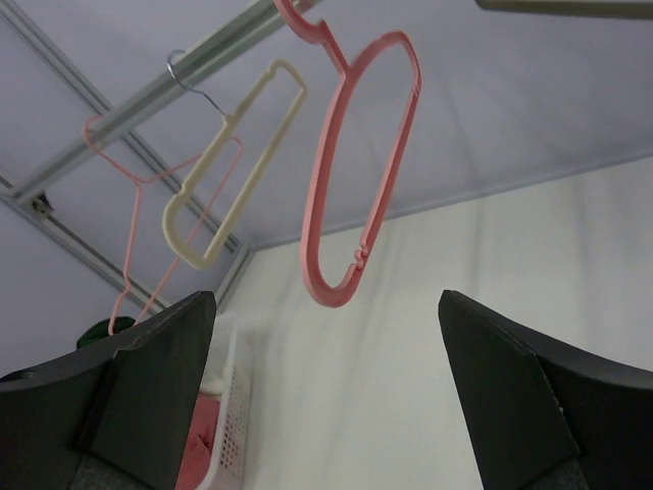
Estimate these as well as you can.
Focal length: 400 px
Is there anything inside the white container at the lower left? Yes, something reddish.
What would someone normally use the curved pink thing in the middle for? It is a hanger, normally used for hanging up clothes.
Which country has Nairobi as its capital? Nairobi is the capital of Kenya.
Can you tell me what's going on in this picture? A tilted view shows pink and cream hangers on a metal rail, with a white basket holding something red at the lower left and two dark gripper fingers in the foreground.
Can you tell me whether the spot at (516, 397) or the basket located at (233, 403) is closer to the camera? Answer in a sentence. Of the basket located at (233, 403) and the spot at (516, 397), the one nearer the lens is the spot at (516, 397).
